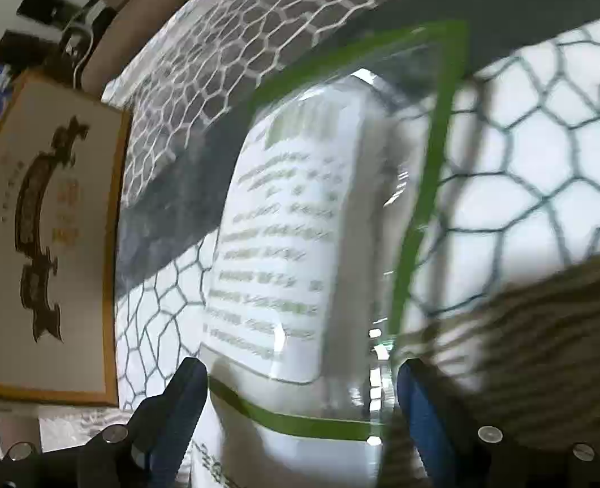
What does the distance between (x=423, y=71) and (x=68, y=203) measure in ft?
0.957

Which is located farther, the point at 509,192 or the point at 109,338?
the point at 109,338

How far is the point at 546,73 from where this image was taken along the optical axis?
0.107 metres

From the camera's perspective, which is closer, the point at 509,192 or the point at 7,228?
the point at 509,192

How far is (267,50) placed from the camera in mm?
232

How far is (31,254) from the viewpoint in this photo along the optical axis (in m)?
0.213

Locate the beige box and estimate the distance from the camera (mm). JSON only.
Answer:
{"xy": [36, 250], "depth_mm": 218}

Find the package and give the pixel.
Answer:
(278, 250)

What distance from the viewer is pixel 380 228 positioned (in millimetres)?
134

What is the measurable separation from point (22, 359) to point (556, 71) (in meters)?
0.346

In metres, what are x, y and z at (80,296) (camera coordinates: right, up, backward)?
(-0.179, -0.038, -0.240)

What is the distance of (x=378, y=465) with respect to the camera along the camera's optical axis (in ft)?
0.352

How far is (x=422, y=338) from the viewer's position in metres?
0.115

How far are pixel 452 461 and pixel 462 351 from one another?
4.9 centimetres

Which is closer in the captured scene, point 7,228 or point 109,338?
point 7,228

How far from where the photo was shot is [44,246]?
0.227m

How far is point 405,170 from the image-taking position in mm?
138

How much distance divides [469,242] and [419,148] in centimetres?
4.6

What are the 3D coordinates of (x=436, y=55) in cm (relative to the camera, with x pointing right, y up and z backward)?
(6.6, 9.3, -14.3)
